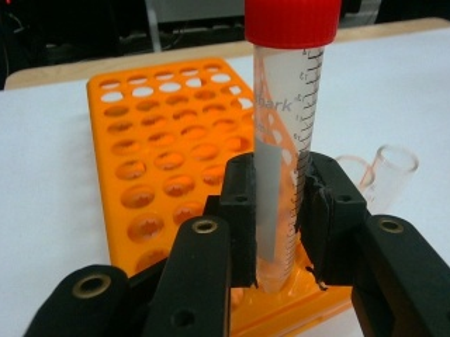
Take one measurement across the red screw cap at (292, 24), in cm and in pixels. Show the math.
Physical size ~ 1.9 cm
Opposite edges: (245, 24), (336, 24)
Apparent size = 336 - 245 = 91 px
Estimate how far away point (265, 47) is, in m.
0.06
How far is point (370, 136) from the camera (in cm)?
29.7
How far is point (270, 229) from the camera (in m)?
0.09
